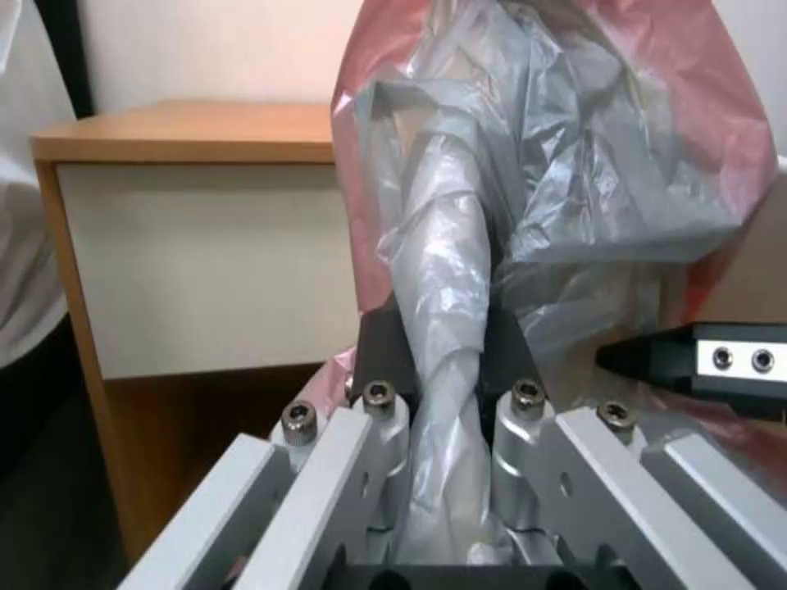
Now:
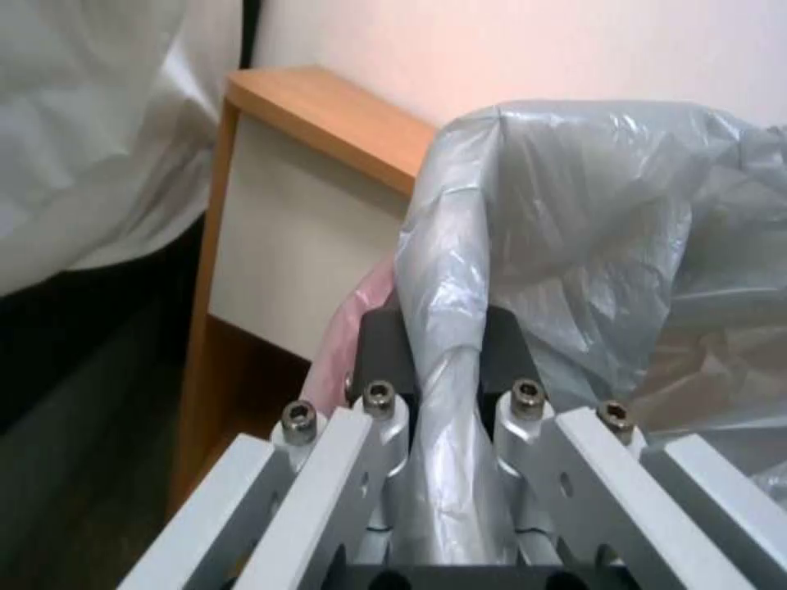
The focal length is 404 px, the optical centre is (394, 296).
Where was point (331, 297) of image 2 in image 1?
[216, 300]
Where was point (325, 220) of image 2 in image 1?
[182, 229]
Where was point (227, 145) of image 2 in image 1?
[57, 205]
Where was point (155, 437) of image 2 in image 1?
[117, 541]
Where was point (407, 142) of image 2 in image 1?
[255, 121]
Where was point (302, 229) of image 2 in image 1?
[164, 249]
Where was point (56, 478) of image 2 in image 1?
out of view
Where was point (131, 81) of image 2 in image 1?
out of view
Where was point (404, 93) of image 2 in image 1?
[262, 86]
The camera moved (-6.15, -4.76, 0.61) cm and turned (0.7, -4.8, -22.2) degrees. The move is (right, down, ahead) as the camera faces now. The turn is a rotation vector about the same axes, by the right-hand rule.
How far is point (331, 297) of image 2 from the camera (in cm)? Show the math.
Match in image 1: (216, 300)
Lens distortion: small
Corrected for the turn = (216, 300) rotated by (-0.7, 4.8, 22.2) degrees = (265, 246)
Disparity in x = 265 - 331 = -66 px
Pixels from centre = 265 - 394 = -129 px
Depth = (focal length * move right - pixels from centre * move ahead) / disparity = (404 * (-6.15) - (-129) * 0.61) / (-66) = (-2484.6 - (-78.69)) / (-66) = -2405.91 / (-66) = 36.5 cm
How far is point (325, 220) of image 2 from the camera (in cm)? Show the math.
Match in image 1: (182, 229)
Lens distortion: small, but non-square pixels can throw off triangulation
Depth by eye: about 33.6 cm
